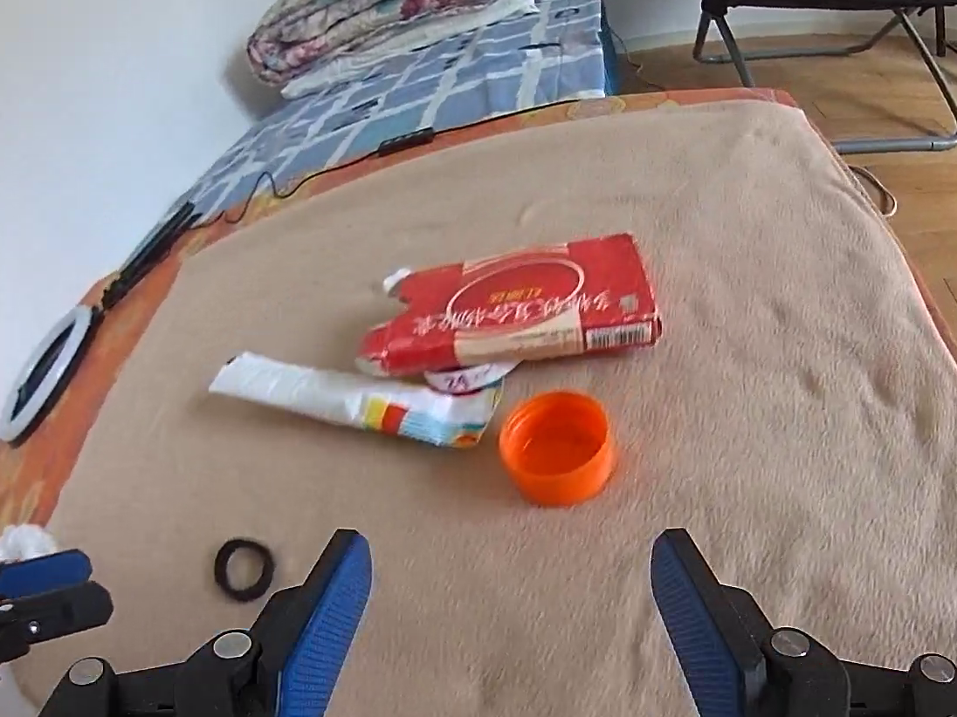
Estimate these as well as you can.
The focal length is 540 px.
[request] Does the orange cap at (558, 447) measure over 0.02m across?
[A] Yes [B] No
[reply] [A] Yes
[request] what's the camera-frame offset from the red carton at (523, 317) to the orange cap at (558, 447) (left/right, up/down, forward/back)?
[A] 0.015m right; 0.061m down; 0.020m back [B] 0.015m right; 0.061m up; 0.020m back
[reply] [A] 0.015m right; 0.061m down; 0.020m back
